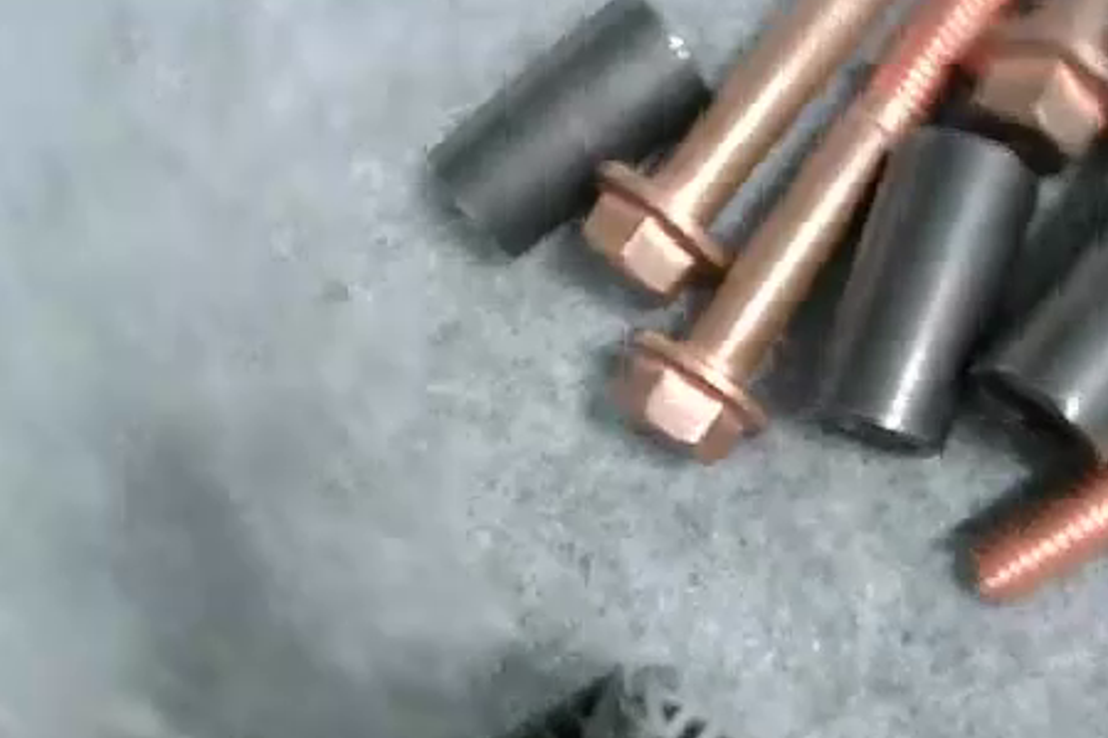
- The dark sleeve located at (931, 282) — how wide is it in reality?
- 0.016 m.
- Could you tell me how long the dark sleeve located at (931, 282) is in the real world?
- 0.034 m.
- How far from the camera would you say the dark sleeve located at (931, 282) is?
- 0.121 m.
